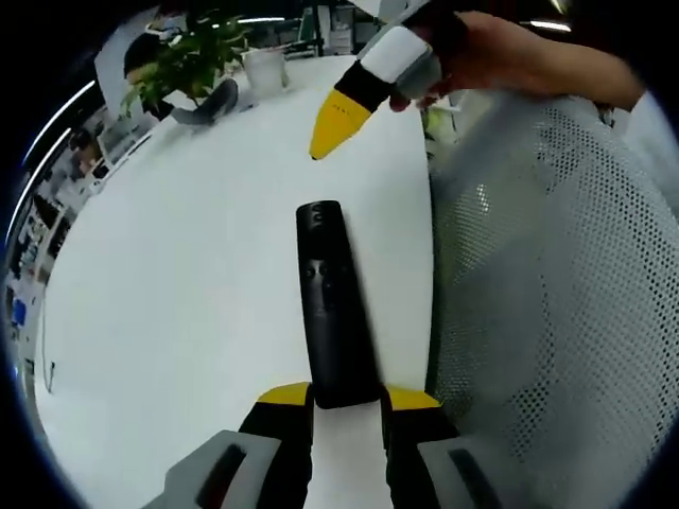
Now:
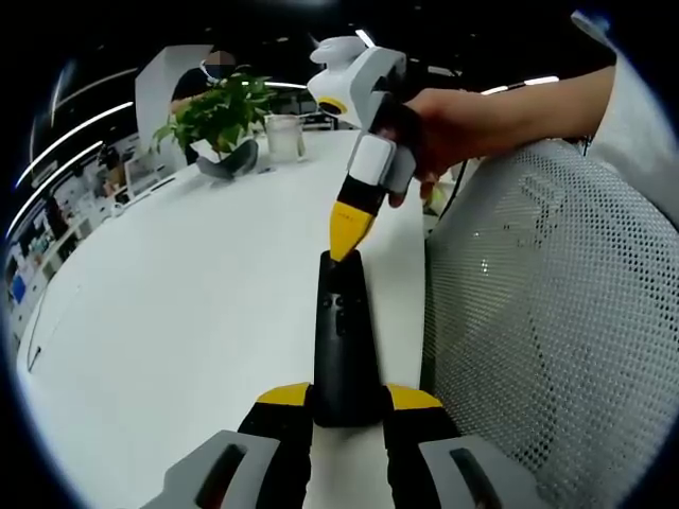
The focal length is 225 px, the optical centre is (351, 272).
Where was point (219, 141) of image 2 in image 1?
[193, 88]
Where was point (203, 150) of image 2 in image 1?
[177, 100]
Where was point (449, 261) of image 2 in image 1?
[455, 200]
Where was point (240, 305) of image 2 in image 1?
[239, 261]
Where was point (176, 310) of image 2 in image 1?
[174, 278]
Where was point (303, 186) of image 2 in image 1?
[291, 118]
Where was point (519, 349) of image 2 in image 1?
[526, 309]
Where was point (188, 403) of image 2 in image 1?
[205, 376]
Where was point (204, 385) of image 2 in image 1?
[217, 354]
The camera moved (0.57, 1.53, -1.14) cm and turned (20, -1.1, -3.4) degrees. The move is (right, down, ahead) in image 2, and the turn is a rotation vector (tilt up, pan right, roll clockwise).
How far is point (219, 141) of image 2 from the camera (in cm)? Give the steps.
In image 1: (193, 88)
Lens distortion: too large to triangulate
Depth by eye ≈ 45.2 cm
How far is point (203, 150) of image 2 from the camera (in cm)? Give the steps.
In image 1: (177, 100)
Lens distortion: too large to triangulate
Depth by eye ≈ 45.1 cm
